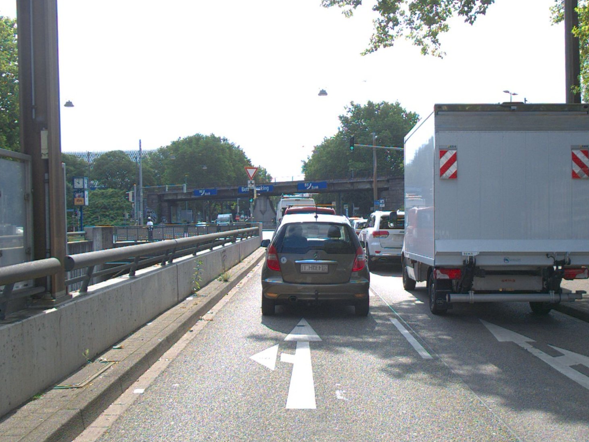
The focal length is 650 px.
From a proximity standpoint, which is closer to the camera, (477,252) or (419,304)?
(477,252)

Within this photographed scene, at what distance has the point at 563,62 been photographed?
60.7ft

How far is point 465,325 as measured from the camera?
9545 millimetres

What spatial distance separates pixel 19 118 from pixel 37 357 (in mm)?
43479

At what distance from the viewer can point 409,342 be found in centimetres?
815

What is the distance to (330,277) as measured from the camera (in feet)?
33.4

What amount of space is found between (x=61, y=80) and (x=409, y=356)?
4.54 metres

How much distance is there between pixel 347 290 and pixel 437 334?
1726 mm

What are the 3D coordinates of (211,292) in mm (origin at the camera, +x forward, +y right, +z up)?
(12416, -1566, -1282)

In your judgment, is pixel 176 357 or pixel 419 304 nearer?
pixel 176 357

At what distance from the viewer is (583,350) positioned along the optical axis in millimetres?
7762

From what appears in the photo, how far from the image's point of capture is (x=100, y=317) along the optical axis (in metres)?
6.91

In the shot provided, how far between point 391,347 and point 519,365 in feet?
5.10

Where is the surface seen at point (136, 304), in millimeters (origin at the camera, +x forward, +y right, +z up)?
(8170, -1957, -980)

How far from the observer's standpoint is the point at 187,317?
359 inches

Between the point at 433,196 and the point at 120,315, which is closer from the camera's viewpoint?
the point at 120,315

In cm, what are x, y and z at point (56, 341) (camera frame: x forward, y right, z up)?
(557, -199, -96)

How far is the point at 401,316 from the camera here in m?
10.5

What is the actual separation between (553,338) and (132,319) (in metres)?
5.42

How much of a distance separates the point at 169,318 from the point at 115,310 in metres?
1.91

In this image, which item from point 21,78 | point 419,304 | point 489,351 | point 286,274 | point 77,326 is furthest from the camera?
point 21,78

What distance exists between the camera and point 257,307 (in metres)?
11.1

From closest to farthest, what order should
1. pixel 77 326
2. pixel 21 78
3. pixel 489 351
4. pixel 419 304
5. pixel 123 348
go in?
pixel 77 326 → pixel 123 348 → pixel 489 351 → pixel 419 304 → pixel 21 78
